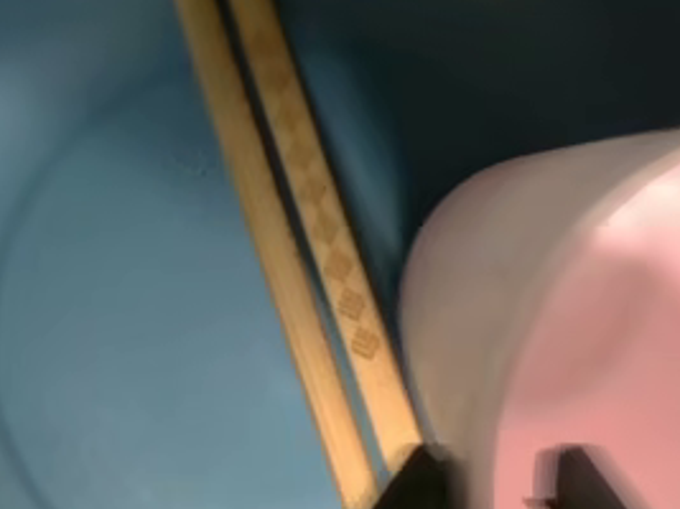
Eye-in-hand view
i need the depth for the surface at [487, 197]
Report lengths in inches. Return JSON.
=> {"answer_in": 5.4}
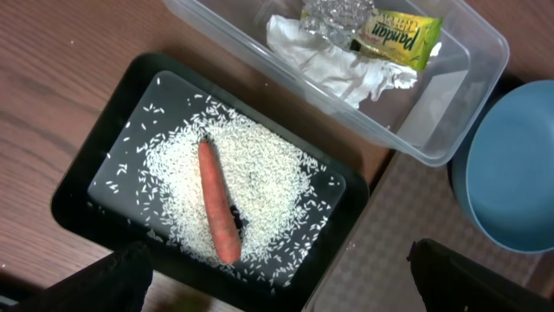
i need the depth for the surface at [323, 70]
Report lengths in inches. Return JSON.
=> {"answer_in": 11.7}
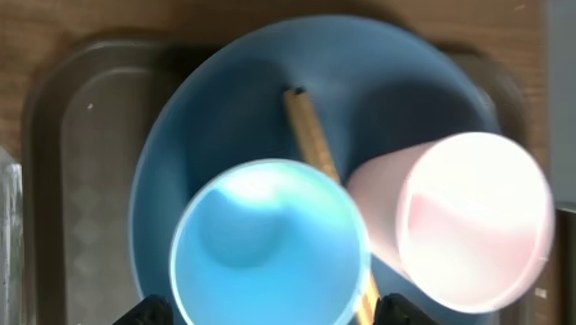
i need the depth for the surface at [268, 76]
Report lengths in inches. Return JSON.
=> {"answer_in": 8.9}
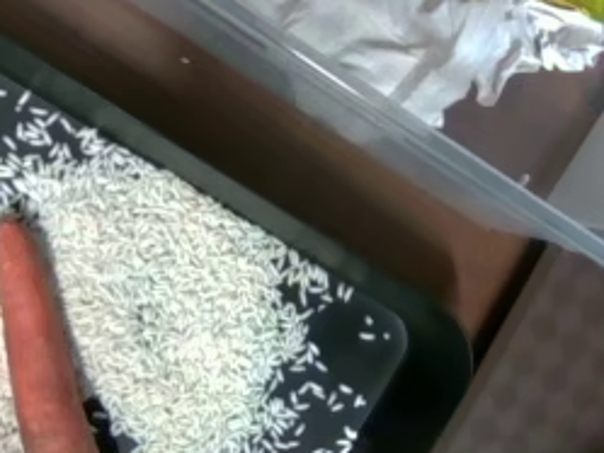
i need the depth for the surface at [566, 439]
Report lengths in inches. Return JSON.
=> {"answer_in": 14.4}
